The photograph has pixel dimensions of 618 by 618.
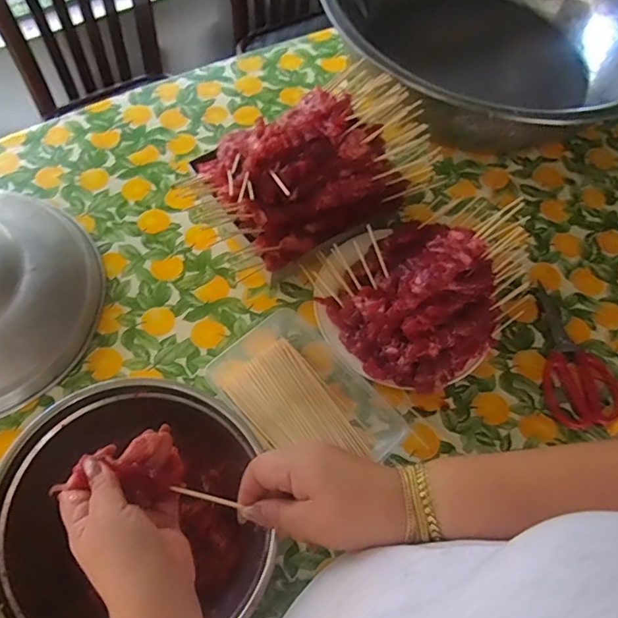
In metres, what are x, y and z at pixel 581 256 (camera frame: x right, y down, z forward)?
(0.422, -0.076, 0.858)

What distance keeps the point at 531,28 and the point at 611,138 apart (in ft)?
0.874

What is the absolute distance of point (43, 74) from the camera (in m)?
1.220

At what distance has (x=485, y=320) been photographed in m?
0.691

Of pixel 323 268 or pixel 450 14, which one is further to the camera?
pixel 450 14

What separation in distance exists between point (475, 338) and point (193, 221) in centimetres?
44.5

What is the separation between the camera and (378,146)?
29.68 inches

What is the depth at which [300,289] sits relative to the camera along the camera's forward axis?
76.2 cm

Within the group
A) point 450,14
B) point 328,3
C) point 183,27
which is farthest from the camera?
point 183,27

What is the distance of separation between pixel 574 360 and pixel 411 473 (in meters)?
0.487

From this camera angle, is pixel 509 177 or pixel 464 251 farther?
pixel 509 177

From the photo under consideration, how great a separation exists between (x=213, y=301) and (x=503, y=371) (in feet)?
1.389

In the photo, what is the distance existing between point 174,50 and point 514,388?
4.560 feet

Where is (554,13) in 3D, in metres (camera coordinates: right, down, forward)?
(0.448, -0.541, 1.055)

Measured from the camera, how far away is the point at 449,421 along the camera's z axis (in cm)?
69.3

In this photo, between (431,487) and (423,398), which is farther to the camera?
(423,398)

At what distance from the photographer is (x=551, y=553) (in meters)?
0.213

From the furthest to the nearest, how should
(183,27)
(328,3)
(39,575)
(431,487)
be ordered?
(183,27)
(328,3)
(39,575)
(431,487)

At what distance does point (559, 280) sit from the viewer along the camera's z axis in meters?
0.826

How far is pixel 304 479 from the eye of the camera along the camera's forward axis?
1.171 feet

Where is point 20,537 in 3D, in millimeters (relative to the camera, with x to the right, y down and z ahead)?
(-288, 229, 461)

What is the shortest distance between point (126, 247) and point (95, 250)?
4.6cm

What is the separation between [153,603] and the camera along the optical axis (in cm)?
30.0
